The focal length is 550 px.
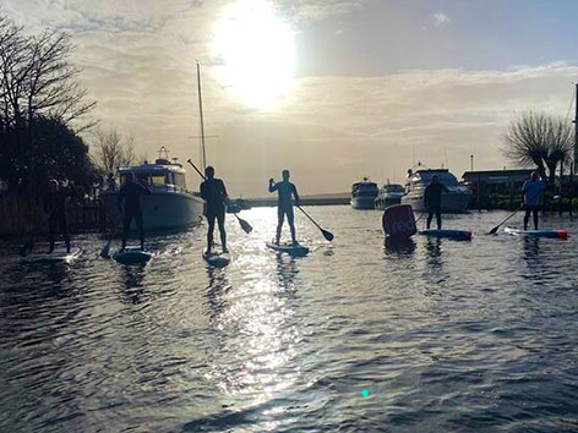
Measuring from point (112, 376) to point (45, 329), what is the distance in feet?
8.05

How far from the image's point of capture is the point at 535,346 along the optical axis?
17.6 ft

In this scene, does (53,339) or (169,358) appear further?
(53,339)

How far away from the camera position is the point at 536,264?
11097 millimetres

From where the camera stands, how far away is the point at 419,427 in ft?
12.2

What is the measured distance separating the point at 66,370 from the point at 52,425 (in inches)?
51.7

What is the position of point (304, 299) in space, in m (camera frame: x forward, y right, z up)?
(8.30, 0.23, -1.26)

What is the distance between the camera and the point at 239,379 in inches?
189

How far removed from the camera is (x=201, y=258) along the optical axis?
14.7 metres

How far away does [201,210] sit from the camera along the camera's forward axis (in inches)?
1349

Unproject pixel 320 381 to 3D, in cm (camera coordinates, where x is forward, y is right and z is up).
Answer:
(467, 27, -141)

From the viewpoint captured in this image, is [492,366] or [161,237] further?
[161,237]

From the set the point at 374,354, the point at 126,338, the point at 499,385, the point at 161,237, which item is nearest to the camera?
the point at 499,385

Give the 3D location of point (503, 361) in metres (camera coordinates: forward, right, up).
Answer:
(4.96, 1.97, -1.33)

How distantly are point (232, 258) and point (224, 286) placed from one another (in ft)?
15.5

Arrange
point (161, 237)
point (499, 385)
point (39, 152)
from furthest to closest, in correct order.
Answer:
point (39, 152), point (161, 237), point (499, 385)

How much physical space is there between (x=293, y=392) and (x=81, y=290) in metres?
6.82

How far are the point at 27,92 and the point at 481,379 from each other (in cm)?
3074

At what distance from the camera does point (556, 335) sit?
18.9ft

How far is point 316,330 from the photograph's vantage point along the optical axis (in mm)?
6329

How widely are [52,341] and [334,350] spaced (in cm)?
329

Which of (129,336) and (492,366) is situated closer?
(492,366)

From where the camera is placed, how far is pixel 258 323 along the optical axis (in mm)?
6834
